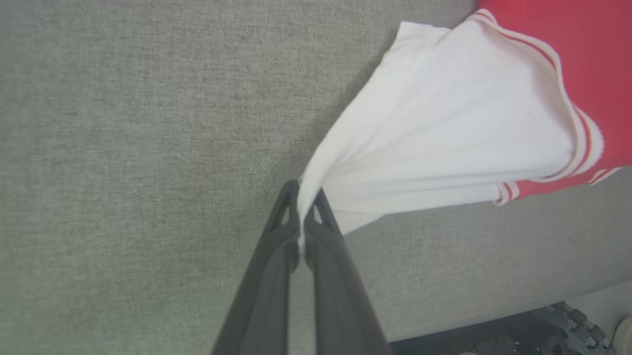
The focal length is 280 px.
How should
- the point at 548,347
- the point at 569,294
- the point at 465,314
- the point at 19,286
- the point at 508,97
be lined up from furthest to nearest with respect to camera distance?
the point at 548,347 → the point at 569,294 → the point at 465,314 → the point at 508,97 → the point at 19,286

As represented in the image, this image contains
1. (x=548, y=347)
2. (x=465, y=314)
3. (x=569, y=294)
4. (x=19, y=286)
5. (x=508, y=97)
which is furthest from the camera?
(x=548, y=347)

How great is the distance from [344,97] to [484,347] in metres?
0.51

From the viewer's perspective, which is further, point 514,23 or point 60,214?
point 514,23

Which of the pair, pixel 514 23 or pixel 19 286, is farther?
pixel 514 23

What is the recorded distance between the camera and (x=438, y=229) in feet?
0.57

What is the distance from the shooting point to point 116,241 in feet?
0.41

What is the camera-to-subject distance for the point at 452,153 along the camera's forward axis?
0.15 m

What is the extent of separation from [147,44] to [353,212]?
13.3cm

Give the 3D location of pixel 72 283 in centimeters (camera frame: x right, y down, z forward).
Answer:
(-11.1, 4.8, 12.1)

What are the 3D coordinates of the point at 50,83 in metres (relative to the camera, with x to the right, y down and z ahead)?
(-0.122, -0.043, 0.119)

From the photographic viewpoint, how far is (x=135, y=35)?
0.13m

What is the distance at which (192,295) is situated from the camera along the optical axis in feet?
0.44

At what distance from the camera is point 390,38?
0.527 feet

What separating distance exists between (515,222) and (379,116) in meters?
0.13

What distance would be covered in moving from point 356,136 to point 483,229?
11.4 cm

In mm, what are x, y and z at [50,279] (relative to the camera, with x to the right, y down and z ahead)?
(-119, 46, 118)

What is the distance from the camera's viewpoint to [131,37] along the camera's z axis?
0.13 m

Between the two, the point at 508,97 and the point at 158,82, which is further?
the point at 508,97

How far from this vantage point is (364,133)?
13.8 centimetres

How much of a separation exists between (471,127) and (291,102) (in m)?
0.10

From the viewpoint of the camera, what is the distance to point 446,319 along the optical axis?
180mm

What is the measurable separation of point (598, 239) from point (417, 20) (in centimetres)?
22.6
